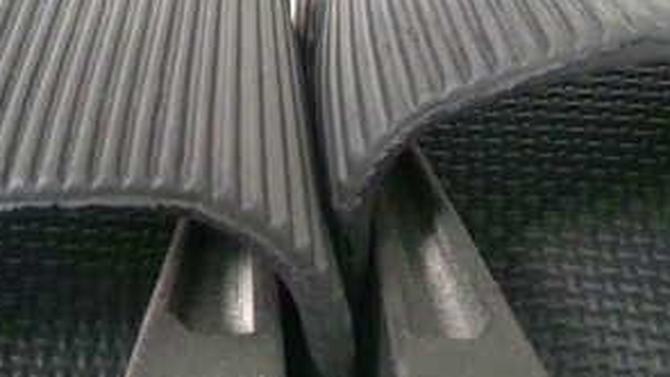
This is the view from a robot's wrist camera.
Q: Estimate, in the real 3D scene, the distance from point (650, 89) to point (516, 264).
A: 1.4 inches
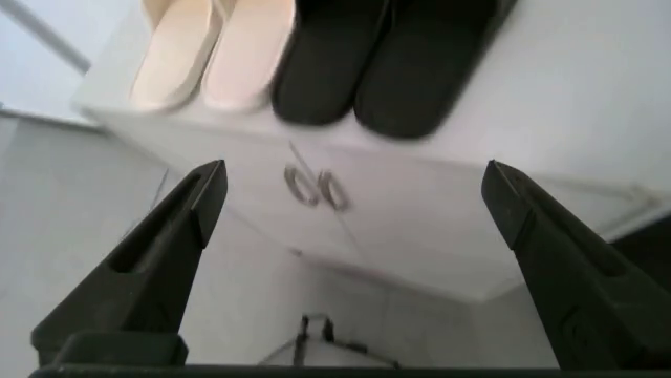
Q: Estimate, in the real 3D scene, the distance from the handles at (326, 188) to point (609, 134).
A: 12.3 inches
